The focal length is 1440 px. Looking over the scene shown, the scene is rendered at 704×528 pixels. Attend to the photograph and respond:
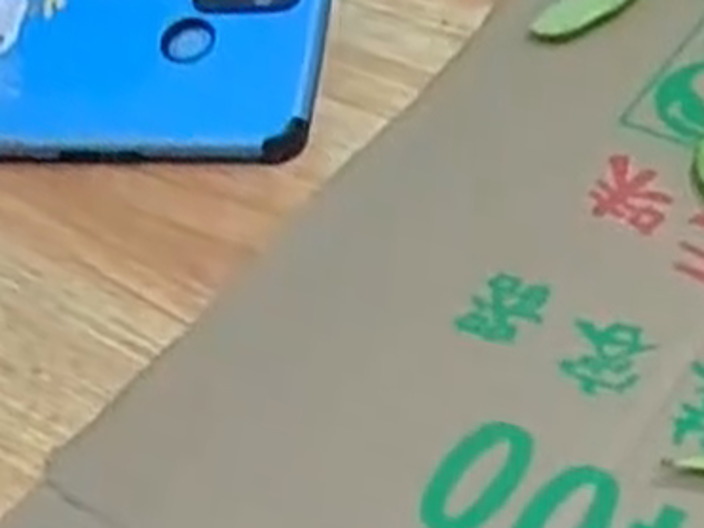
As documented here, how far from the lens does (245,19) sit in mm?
454

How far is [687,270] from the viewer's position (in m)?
0.373

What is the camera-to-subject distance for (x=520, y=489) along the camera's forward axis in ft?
1.112

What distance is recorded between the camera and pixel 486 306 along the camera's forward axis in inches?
14.73

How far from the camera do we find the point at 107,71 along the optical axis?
0.458 metres

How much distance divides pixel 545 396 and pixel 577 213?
2.38 inches

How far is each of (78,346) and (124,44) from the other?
10.8 cm

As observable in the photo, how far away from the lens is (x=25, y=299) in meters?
0.415

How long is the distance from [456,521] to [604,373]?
0.054 meters

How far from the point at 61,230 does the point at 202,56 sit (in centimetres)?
7.1

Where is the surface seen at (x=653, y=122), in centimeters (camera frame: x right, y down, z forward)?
(8.6, -4.0, 41.0)

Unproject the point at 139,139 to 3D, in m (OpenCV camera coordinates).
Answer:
(-0.065, -0.038, 0.446)

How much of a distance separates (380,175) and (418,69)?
48 mm

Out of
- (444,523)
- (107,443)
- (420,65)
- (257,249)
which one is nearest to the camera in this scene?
(444,523)

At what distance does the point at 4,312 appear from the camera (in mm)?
413

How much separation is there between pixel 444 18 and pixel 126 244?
0.128 meters

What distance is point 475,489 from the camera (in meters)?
0.342

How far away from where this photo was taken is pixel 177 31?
0.455 m

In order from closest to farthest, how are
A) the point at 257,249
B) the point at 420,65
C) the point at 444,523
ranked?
1. the point at 444,523
2. the point at 257,249
3. the point at 420,65

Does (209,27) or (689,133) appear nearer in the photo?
(689,133)

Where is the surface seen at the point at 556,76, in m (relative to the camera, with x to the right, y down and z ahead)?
(0.061, -0.056, 0.429)

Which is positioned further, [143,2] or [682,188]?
[143,2]
